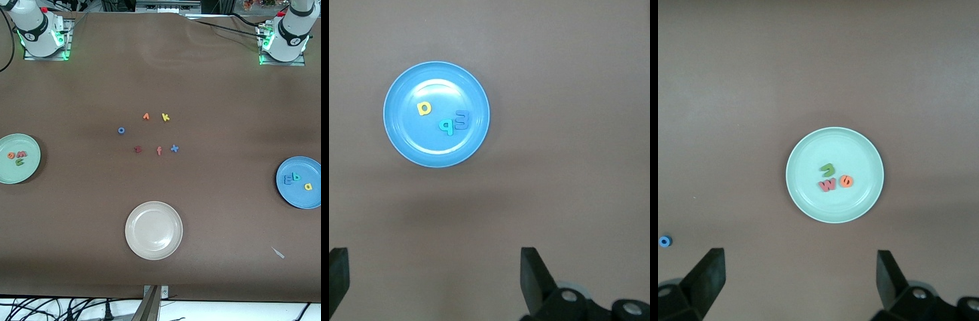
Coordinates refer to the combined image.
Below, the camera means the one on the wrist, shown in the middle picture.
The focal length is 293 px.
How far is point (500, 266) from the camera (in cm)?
61.6
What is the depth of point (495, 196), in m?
0.593
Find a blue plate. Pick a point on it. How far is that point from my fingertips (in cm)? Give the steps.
Where the fingertips would meet: at (435, 253), depth ≈ 16.4 cm
Blue plate: at (405, 129), depth ≈ 56.2 cm
Ahead = object depth - fingertip depth = 56.2 - 16.4 = 39.8 cm
Right of the fingertips ≈ -8.3 cm
Down from the fingertips ≈ -9.0 cm
Total distance = √(ahead² + right² + down²) = √(39.8² + (-8.3)² + (-9.0)²) = 41.6 cm
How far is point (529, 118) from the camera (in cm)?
57.1
